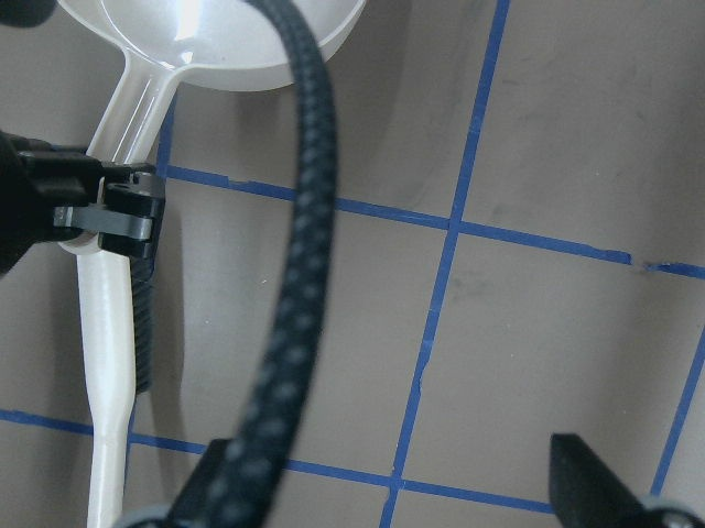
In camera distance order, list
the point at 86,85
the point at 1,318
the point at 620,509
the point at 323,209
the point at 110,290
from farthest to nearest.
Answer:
the point at 1,318 > the point at 86,85 > the point at 110,290 > the point at 620,509 > the point at 323,209

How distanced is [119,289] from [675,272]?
1.461 ft

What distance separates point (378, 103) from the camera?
0.403 m

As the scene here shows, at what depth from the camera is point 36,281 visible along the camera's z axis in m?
0.426

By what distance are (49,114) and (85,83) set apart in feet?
0.130

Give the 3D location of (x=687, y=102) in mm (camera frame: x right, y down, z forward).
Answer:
(262, -126, 404)

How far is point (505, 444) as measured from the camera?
0.453 meters

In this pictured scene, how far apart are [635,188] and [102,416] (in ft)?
1.497

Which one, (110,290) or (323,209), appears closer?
(323,209)

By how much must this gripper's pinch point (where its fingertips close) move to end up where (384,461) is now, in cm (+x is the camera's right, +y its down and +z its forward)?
(1.2, 12.0, 29.5)

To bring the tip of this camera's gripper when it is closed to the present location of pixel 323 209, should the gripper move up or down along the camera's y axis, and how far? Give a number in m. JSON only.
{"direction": "up", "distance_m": 0.069}

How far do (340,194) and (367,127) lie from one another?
0.057 m

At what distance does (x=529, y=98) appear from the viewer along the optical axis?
403mm

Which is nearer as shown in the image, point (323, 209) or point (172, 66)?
point (323, 209)

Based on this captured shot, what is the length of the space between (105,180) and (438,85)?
0.878ft

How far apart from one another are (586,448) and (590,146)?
33.4cm

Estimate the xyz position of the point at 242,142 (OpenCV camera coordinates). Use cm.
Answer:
(-9.3, -9.5, 40.7)

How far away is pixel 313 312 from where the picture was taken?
0.257 feet

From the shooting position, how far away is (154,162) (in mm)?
409

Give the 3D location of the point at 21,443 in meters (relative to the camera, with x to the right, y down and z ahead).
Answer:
(-0.301, 0.164, 0.451)

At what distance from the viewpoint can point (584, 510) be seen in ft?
0.407

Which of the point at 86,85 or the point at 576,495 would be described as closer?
the point at 576,495

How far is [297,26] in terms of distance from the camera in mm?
128

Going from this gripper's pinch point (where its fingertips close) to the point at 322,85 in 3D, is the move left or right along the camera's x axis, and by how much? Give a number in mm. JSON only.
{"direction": "left", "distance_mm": 19}

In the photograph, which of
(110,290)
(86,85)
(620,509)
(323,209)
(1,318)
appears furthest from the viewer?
(1,318)

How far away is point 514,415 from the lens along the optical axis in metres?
0.448

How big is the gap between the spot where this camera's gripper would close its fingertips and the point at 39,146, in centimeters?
19.4
